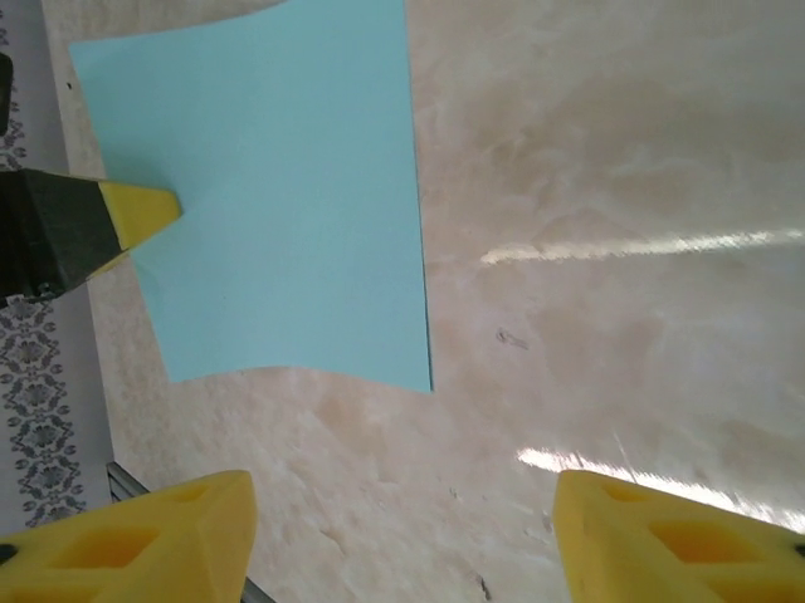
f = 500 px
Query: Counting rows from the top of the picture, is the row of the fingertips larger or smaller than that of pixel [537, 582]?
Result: The row number is smaller for the fingertips.
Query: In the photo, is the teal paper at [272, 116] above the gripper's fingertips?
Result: Yes.
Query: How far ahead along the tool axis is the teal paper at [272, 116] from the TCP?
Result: Around 215mm forward.
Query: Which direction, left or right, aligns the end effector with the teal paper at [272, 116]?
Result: Left, no doubt.
